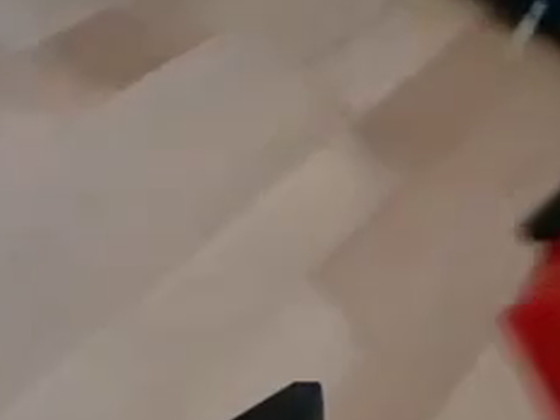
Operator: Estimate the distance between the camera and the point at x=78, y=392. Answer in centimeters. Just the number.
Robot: 33.9
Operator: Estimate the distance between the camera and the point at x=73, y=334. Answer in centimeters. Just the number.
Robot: 35.4
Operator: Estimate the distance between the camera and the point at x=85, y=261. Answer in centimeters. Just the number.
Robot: 37.6
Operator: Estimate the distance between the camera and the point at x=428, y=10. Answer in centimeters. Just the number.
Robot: 55.7
